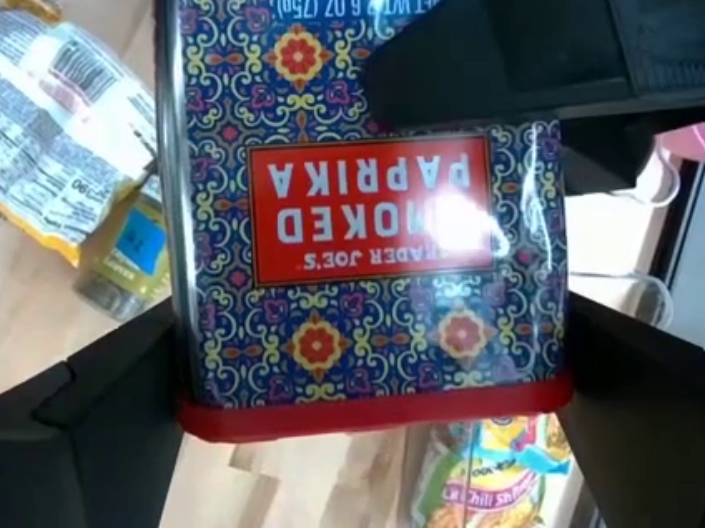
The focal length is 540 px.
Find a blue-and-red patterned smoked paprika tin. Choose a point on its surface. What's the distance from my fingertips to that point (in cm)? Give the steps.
Where the fingertips would meet: at (380, 320), depth: about 10.9 cm
Blue-and-red patterned smoked paprika tin: at (369, 243), depth: about 8.4 cm
Ahead = object depth - fingertip depth = 8.4 - 10.9 = -2.5 cm
Right of the fingertips: about -0.4 cm
Down from the fingertips: about -1.6 cm
Distance = sqrt(ahead^2 + right^2 + down^2) = sqrt((-2.5)^2 + (-0.4)^2 + (-1.6)^2) = 3.0 cm
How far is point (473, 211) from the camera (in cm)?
8.5
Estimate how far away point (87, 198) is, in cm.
29.7
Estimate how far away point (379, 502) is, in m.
0.43
